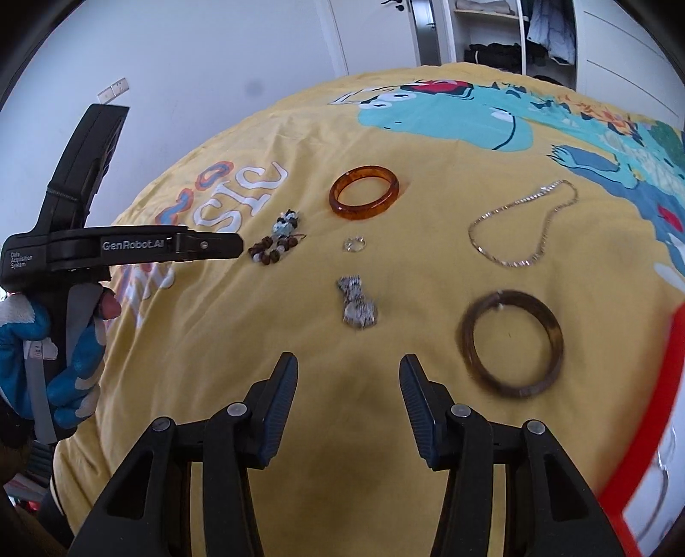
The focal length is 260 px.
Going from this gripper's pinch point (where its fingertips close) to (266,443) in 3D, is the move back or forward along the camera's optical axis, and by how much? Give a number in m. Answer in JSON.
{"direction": "back", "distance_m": 0.062}

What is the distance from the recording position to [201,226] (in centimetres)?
29.0

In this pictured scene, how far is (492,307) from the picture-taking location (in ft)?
0.530

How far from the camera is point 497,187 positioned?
0.226 meters

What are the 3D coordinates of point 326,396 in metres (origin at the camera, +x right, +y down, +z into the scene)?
(-0.014, 0.063, 0.150)

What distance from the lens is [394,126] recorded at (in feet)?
1.155

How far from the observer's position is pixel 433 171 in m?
0.257

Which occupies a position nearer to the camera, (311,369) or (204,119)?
(311,369)

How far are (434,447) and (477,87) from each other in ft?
2.464

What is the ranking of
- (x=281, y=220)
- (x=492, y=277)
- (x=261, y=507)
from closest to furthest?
(x=261, y=507) → (x=492, y=277) → (x=281, y=220)

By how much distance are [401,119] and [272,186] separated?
248 mm

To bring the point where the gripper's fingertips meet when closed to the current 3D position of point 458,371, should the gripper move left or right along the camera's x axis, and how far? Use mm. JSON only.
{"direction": "right", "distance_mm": 65}

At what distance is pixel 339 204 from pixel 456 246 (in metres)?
0.121

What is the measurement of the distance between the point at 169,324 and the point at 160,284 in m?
0.061

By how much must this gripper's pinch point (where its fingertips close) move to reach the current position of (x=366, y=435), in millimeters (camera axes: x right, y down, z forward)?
(9, 43, 3)

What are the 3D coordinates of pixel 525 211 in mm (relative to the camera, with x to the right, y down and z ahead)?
(167, -77, 202)

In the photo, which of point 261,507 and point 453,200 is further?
point 453,200

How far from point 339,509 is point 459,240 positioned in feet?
0.680

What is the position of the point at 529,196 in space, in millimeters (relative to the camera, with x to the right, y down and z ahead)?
(186, -99, 212)

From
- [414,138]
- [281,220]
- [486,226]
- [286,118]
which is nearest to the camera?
[486,226]

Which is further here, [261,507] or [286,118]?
[286,118]

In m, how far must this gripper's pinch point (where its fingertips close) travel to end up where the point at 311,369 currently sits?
0.043

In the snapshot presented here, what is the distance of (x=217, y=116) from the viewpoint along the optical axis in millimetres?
1180

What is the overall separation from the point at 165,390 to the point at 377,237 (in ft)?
0.722

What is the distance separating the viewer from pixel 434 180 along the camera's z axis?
0.247 meters

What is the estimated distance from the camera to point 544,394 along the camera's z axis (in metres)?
0.118

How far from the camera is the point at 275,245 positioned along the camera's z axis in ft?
0.798
